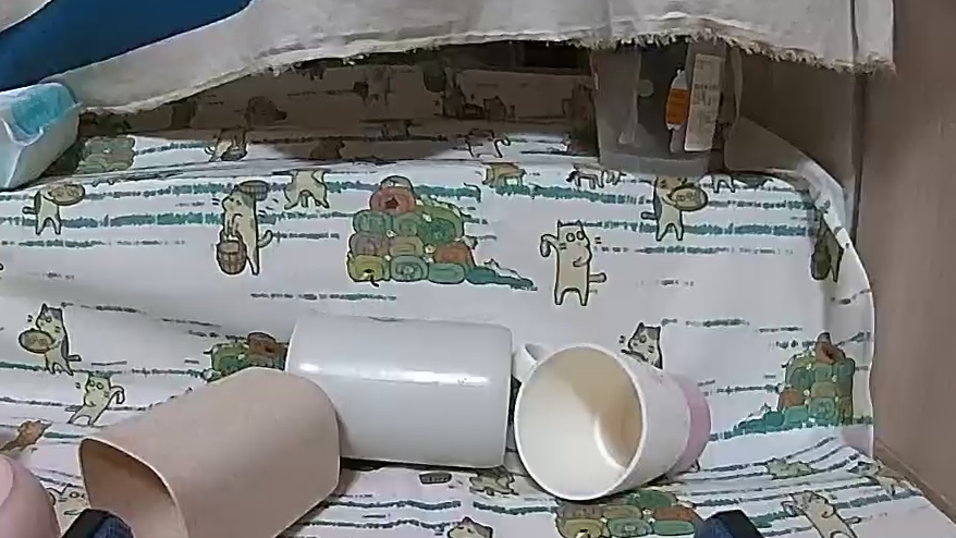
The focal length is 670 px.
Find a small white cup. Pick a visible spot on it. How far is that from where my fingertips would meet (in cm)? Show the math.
Where the fingertips would meet: pixel (421, 505), depth: about 12.9 cm
Small white cup: pixel (417, 390), depth: about 32.4 cm
Ahead = object depth - fingertip depth = 32.4 - 12.9 = 19.5 cm
Right of the fingertips: about 0.0 cm
Down from the fingertips: about -0.3 cm
Total distance = sqrt(ahead^2 + right^2 + down^2) = sqrt(19.5^2 + 0.0^2 + (-0.3)^2) = 19.5 cm
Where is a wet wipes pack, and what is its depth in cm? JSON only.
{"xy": [0, 138], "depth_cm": 37.0}
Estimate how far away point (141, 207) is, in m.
0.383
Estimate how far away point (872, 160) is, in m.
0.360
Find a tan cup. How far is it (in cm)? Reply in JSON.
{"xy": [218, 468], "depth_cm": 24.6}
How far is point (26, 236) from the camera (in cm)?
38.1
